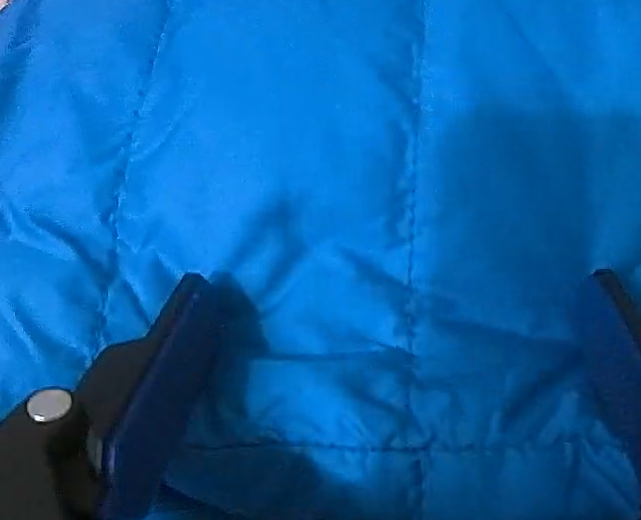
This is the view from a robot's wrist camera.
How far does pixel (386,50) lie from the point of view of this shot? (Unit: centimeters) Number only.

13.0

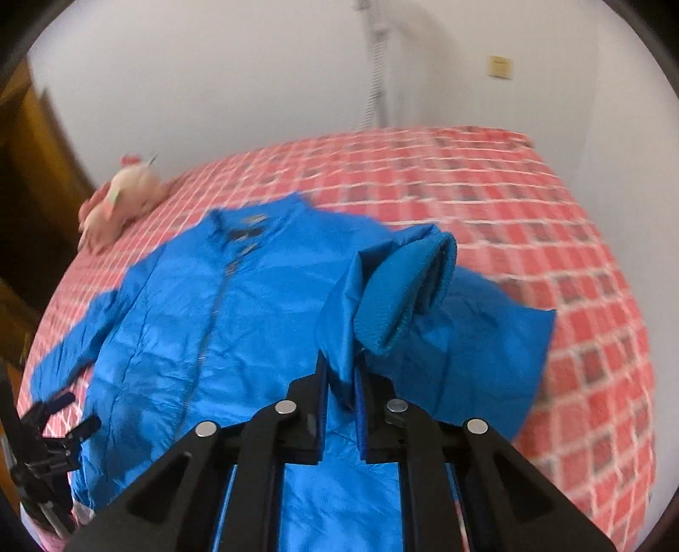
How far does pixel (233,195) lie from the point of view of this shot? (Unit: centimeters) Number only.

47.0

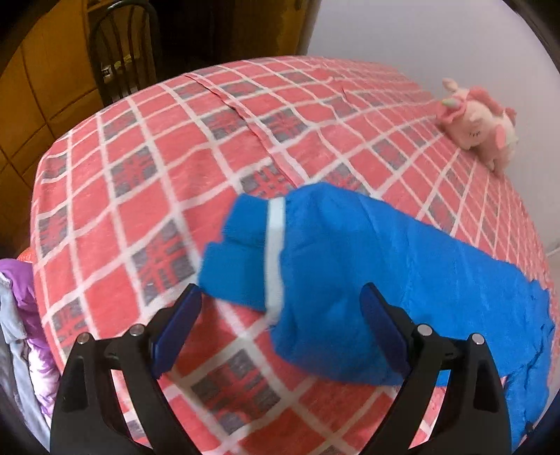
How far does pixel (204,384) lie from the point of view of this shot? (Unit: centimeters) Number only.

10.0

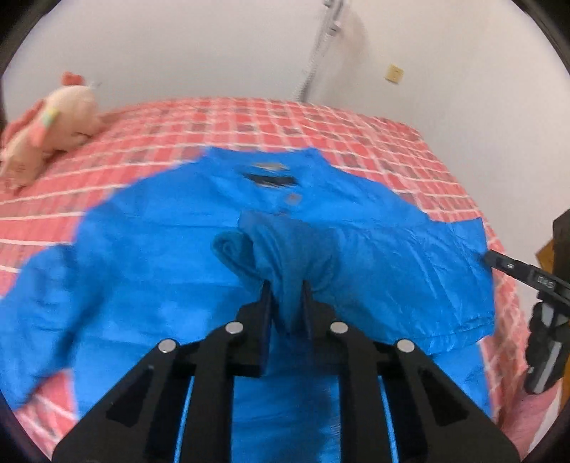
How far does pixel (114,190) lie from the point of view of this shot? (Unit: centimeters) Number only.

23.4

